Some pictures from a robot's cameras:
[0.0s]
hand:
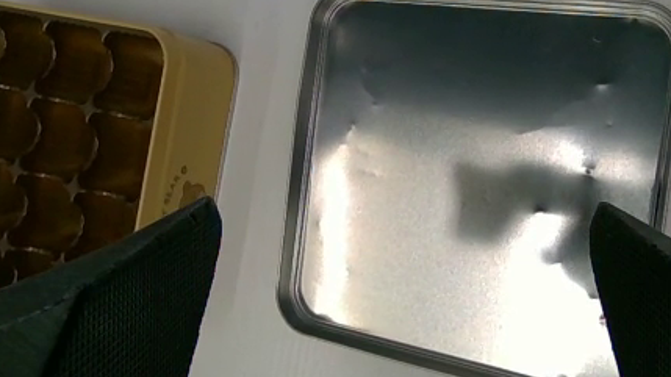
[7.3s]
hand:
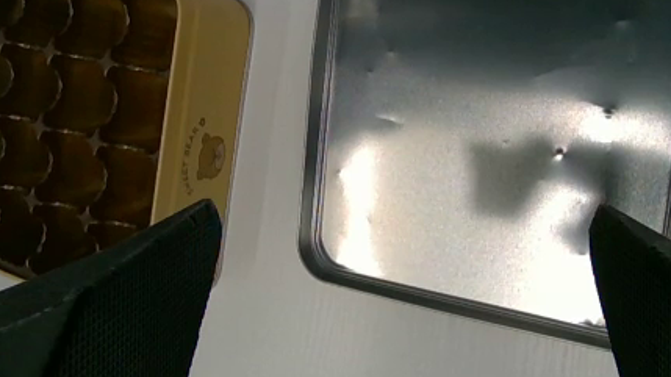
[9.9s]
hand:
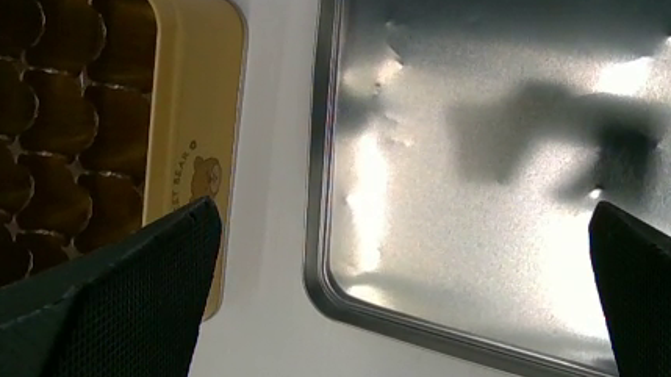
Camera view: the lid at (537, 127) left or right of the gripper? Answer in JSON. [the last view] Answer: {"value": "right"}
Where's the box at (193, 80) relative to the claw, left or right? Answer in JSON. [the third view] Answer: {"value": "left"}
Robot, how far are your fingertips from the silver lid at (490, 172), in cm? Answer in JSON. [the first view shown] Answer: {"value_cm": 15.7}
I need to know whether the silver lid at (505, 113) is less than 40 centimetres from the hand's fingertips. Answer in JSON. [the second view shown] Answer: {"value": true}
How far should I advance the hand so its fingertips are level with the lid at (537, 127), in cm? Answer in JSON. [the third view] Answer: {"value_cm": 8.8}
